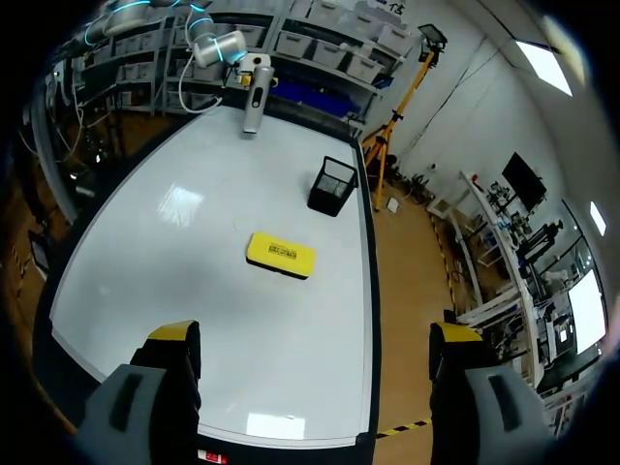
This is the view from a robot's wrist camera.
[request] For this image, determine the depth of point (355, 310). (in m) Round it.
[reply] 0.34
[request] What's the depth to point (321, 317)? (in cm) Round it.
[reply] 31
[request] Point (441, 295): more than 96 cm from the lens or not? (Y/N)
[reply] Y
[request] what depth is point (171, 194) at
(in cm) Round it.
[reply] 34
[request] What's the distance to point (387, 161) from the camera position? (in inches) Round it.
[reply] 81
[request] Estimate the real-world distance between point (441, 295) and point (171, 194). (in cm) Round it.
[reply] 203
